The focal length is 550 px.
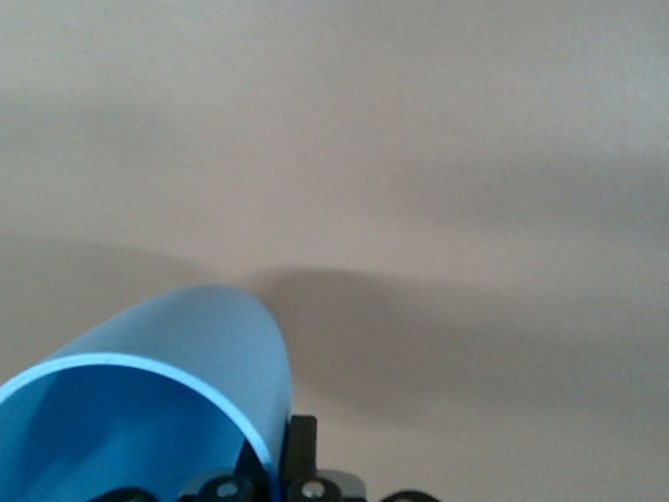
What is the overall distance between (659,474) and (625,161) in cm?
16.8

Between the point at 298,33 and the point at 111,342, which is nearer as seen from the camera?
the point at 111,342

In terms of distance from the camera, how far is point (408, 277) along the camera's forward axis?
0.869 ft

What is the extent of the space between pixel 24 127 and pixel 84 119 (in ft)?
0.10

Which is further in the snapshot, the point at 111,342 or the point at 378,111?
the point at 378,111

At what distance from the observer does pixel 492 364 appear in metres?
0.28

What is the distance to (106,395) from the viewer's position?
189mm

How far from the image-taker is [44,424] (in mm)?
156

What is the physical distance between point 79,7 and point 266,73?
0.09m

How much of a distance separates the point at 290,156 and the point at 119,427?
0.435 feet

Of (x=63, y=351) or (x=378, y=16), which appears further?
(x=378, y=16)

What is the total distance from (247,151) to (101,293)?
105mm

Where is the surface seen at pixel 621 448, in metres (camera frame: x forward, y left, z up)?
(0.287, -0.148, -0.102)

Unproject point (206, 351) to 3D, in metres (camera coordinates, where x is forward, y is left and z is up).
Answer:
(0.146, 0.034, -0.027)

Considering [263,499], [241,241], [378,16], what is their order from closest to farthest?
[263,499], [378,16], [241,241]

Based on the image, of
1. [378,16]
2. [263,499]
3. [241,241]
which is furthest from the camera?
[241,241]

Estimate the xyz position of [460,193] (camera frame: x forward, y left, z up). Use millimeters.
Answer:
(252, -57, 26)

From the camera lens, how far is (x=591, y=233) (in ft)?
0.83

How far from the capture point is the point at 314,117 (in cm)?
24.5

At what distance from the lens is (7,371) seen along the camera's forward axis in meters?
0.29

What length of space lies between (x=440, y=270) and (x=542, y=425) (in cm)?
10.1

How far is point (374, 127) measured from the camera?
245 millimetres

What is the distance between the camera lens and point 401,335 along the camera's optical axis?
0.898ft
